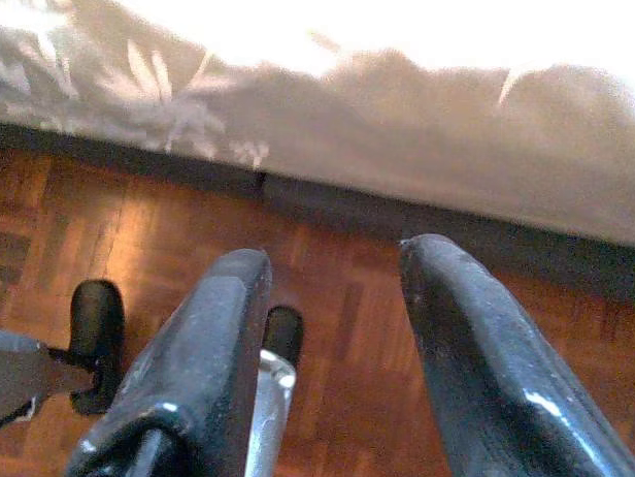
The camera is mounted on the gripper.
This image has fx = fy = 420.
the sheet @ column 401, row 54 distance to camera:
11 in
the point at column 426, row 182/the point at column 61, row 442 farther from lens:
the point at column 61, row 442
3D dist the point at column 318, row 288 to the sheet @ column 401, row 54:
19 in
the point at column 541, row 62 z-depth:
10 in
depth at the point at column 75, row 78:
13 in
